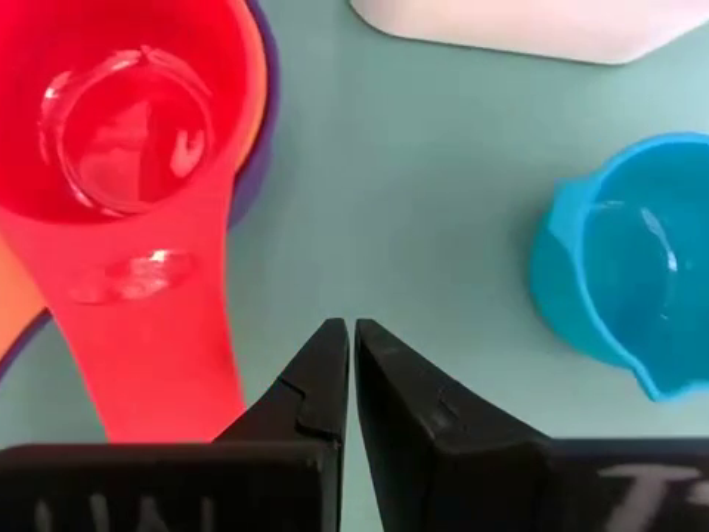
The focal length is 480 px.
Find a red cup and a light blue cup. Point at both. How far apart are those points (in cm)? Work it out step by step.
Red cup: at (79, 104), depth: about 14.2 cm
Light blue cup: at (660, 256), depth: about 16.9 cm
Difference in the image plane: about 19.8 cm
Depth difference = 16.9 - 14.2 = 2.7 cm
Total distance = sqrt(difference in the image plane^2 + depth difference^2) = sqrt(19.8^2 + 2.7^2) = 20.0 cm
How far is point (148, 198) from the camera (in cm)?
14.5
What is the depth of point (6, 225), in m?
0.10
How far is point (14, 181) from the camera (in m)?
0.12
